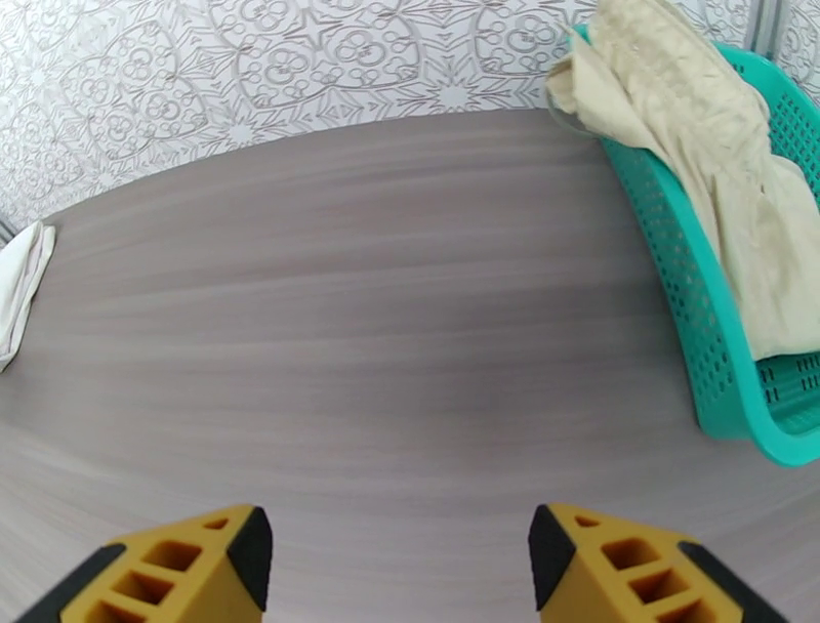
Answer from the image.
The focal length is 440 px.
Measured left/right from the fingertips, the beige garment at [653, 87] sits 0.127m right.
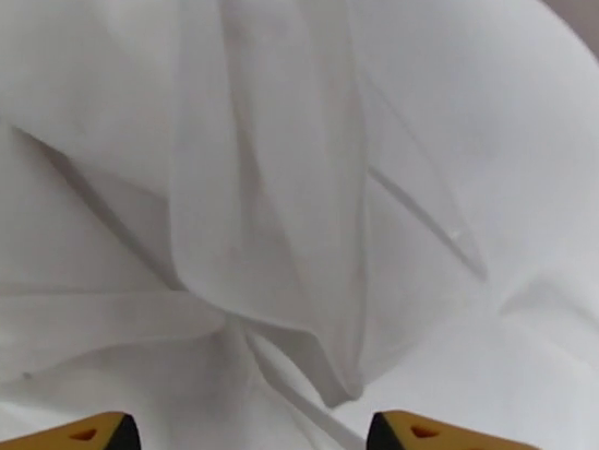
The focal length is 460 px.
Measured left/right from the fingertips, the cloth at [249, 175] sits 0.002m right.
